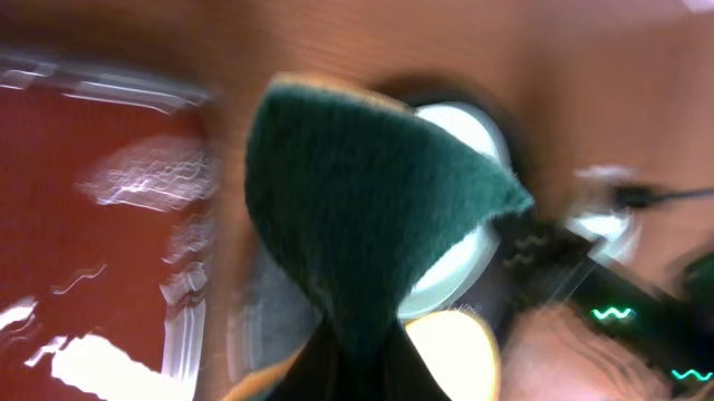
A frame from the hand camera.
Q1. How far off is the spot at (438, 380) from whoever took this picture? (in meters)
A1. 0.390

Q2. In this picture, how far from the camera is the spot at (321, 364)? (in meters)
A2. 0.065

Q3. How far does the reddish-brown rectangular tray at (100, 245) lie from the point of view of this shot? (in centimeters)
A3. 19.8

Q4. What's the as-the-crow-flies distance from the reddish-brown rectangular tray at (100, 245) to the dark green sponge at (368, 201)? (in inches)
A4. 7.3

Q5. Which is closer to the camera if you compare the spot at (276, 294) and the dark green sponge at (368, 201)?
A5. dark green sponge at (368, 201)

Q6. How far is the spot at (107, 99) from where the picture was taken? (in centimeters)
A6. 18.7

